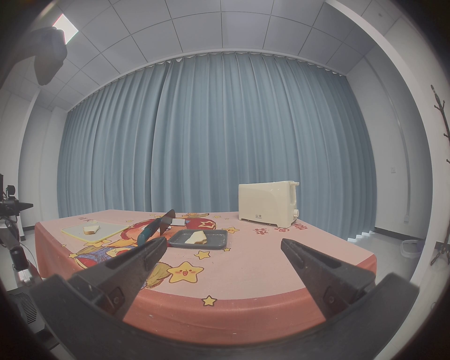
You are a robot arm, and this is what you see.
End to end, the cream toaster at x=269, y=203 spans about 229 mm.
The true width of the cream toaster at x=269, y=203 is 147 mm.
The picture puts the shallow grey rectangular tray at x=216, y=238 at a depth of 337 mm.
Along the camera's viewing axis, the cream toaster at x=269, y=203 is 417 mm out.
